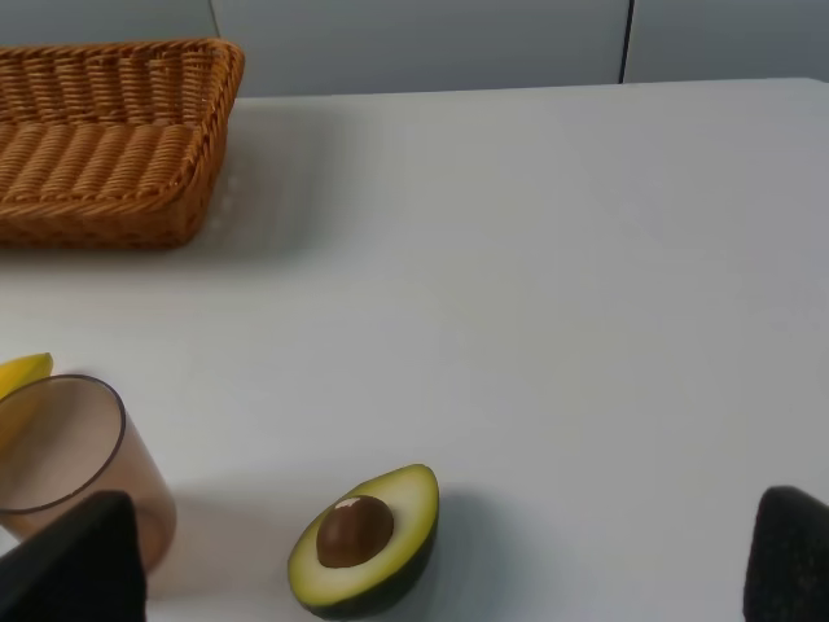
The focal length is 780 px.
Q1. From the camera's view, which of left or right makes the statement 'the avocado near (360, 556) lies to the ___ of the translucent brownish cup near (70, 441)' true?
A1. right

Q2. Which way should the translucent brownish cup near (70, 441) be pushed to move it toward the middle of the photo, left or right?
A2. right

